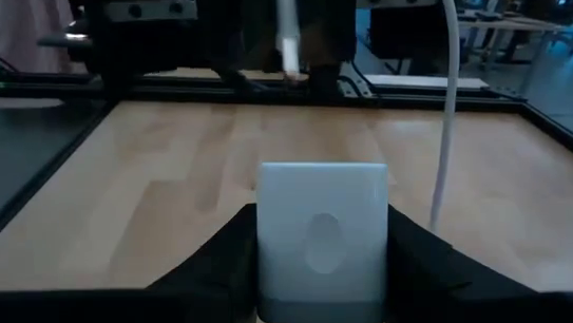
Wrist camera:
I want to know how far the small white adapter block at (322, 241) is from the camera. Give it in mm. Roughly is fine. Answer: It's 82 mm away.
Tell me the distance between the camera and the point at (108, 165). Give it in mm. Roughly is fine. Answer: Estimated at 442 mm.
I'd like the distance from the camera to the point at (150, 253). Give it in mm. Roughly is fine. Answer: Maybe 320 mm.
